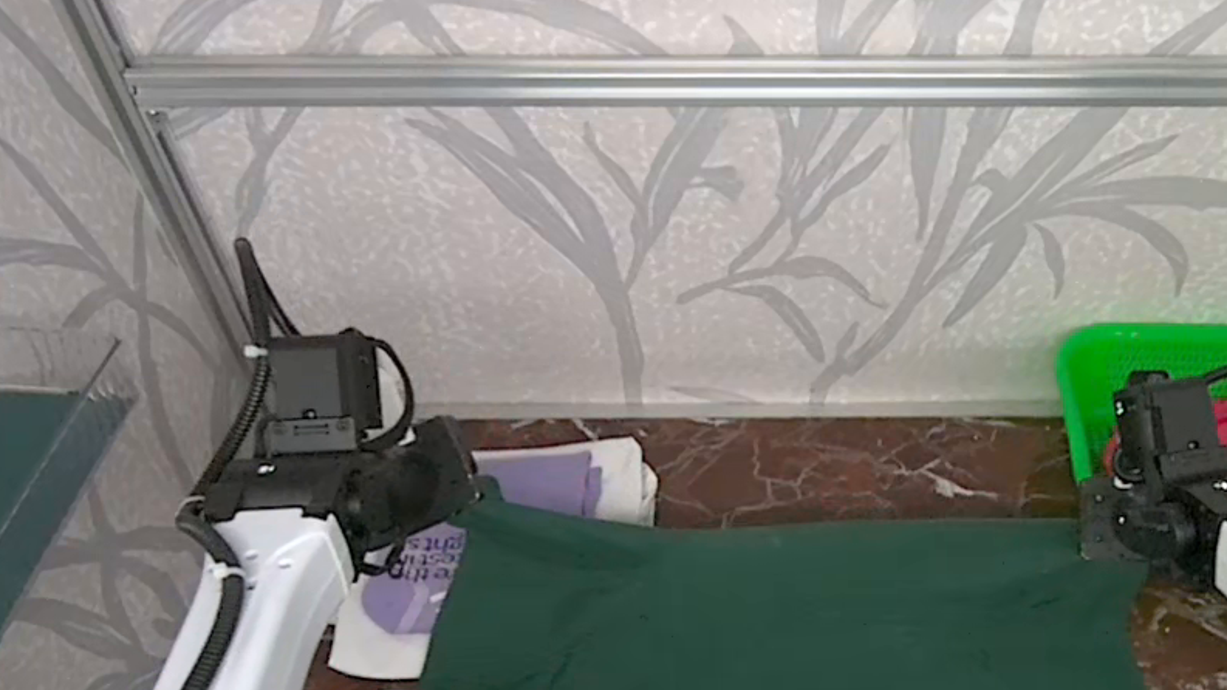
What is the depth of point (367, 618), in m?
1.02
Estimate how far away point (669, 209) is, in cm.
110.0
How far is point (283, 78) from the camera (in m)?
0.96
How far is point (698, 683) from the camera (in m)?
1.02
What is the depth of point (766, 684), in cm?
101.6
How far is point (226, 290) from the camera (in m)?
1.13
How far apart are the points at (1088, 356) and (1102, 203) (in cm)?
16.5
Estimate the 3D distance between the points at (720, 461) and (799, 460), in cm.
8.4
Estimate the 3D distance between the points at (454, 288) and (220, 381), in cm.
26.4
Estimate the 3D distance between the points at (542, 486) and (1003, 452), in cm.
48.6
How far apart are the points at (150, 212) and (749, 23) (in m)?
0.57
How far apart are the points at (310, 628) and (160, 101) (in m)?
0.63
